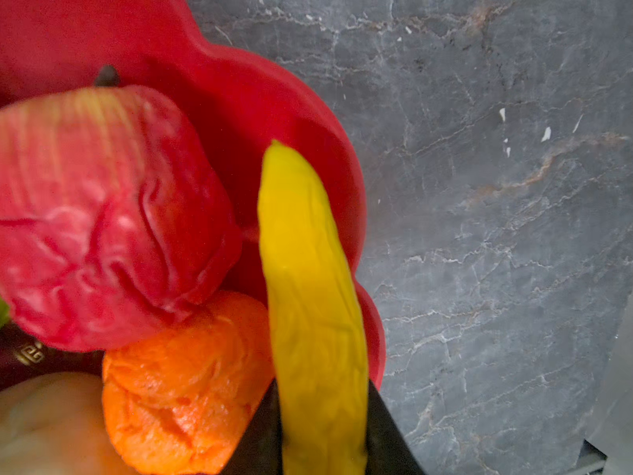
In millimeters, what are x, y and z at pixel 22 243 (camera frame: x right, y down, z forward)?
(-65, 1, 61)

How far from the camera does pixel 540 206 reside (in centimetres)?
20.5

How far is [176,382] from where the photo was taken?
0.086 m

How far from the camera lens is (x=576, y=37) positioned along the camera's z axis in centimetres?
18.3

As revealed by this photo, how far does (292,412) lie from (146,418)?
0.175 ft

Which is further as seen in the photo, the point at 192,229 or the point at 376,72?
the point at 376,72

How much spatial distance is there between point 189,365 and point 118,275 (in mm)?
38

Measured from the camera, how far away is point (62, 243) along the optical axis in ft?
0.200

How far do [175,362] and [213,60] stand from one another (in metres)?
0.088

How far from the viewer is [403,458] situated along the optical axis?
58mm

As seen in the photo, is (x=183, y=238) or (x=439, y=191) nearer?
(x=183, y=238)

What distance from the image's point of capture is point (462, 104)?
16.6cm

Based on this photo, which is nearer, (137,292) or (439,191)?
(137,292)

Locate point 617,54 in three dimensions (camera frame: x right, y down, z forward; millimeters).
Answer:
(232, -132, 198)

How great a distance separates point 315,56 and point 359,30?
2.9 cm

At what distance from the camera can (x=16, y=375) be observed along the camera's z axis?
12.1cm

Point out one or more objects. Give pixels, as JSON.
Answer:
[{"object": "yellow plastic banana", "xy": [310, 267]}, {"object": "red flower-shaped plate", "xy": [247, 103]}]

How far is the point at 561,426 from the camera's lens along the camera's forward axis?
279 millimetres
